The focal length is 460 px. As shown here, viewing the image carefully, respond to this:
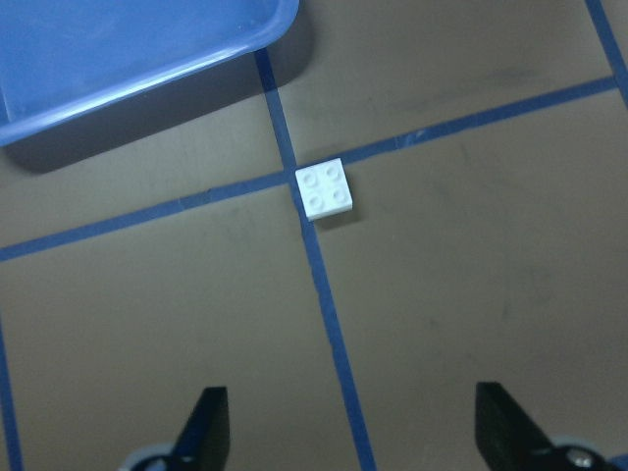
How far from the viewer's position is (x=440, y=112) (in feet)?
1.061

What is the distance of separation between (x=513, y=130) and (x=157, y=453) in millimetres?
331

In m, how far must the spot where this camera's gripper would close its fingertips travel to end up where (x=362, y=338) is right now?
0.152

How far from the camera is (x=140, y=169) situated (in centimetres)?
33.9

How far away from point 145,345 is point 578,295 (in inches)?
11.68

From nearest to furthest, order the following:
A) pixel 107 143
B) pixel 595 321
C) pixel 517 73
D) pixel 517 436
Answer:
pixel 517 436, pixel 595 321, pixel 517 73, pixel 107 143

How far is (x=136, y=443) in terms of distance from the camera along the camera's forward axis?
315mm

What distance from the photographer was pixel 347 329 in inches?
12.27

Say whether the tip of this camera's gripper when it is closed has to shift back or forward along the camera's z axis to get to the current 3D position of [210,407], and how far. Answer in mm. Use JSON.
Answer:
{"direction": "back", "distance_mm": 27}

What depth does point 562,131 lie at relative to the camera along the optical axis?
12.34 inches

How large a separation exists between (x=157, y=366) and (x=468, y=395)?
21.3 centimetres

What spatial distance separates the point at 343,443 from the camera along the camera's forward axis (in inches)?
11.91

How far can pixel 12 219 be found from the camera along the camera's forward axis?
0.343 m

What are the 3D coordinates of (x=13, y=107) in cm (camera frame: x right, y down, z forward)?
(-23.6, -10.0, 35.4)

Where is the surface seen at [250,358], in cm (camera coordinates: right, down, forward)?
(-4.5, 8.5, 31.5)

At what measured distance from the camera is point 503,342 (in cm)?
30.1

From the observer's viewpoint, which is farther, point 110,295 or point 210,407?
point 110,295

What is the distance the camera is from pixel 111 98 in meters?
0.311

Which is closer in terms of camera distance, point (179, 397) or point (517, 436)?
point (517, 436)

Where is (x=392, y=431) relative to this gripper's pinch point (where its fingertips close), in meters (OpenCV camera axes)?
(0.038, 0.071, 0.140)

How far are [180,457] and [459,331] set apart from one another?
23.4 cm

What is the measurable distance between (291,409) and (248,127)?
0.662 ft

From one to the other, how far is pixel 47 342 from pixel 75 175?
12.5 centimetres

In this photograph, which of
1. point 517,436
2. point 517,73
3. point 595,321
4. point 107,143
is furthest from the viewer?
point 107,143

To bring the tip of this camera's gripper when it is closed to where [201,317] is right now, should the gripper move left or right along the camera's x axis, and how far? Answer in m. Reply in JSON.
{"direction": "left", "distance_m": 0.092}

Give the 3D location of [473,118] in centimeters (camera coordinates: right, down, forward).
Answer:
(11.1, -8.2, 32.1)
